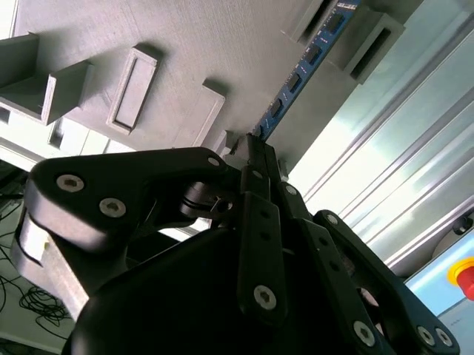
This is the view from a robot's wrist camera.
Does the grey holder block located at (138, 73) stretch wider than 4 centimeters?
No

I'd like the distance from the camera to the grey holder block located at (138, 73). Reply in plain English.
In camera coordinates, the grey holder block located at (138, 73) has a depth of 184 millimeters.

